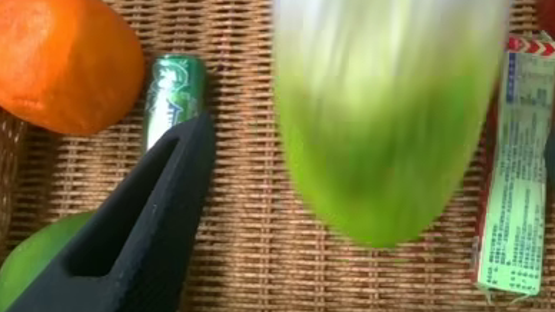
Let me know the depth of pixel (281, 234). In cm, please. Leave out the unit.
25.0
Let me know the depth of pixel (40, 57). In cm, please. Leave out the unit.
22.1
Let me know the depth of pixel (394, 299). In cm, please. Leave out the unit.
23.0
Let me know the depth of pixel (238, 274). In cm, please. Leave out the unit.
25.0
Let me know the depth of pixel (5, 140). In cm, please. Leave out the unit.
27.7
Let me know the depth of pixel (152, 298). In cm, please. Leave out the unit.
8.9
Distance of pixel (225, 244) from the lens in cm? Leave out the unit.
25.5
How far is pixel (394, 299) to pixel (40, 57) in cm? Leave out the unit.
20.0
